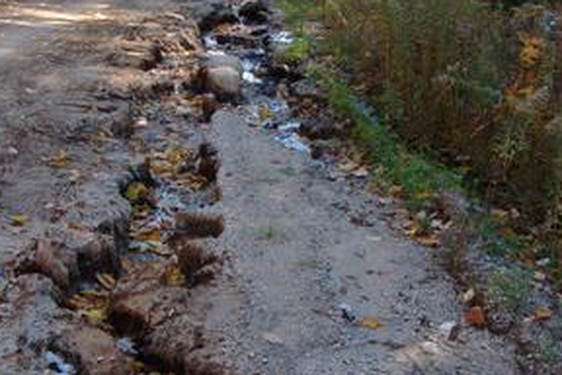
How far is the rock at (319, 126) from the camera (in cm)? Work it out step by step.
Endpoints: (299, 128), (338, 128)
True size ≈ 36.1 cm
Size in the image = 338 - 299 = 39 px
Focal length ≈ 820 px
Distance from the camera = focal length × true size / size in the image = 820 × 36.1 / 39 = 759.0 cm
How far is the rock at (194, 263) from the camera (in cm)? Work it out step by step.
Endpoints: (192, 240), (192, 286)
True size ≈ 27.8 cm
Size in the image = 286 - 240 = 46 px
Distance from the camera = focal length × true size / size in the image = 820 × 27.8 / 46 = 495.6 cm
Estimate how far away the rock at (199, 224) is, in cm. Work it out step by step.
Endpoints: (175, 224), (224, 224)
True size ≈ 32.6 cm
Size in the image = 224 - 175 = 49 px
Distance from the camera = focal length × true size / size in the image = 820 × 32.6 / 49 = 545.6 cm
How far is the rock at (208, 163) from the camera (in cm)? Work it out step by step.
Endpoints: (208, 142), (208, 183)
True size ≈ 33.3 cm
Size in the image = 183 - 142 = 41 px
Distance from the camera = focal length × true size / size in the image = 820 × 33.3 / 41 = 666.0 cm
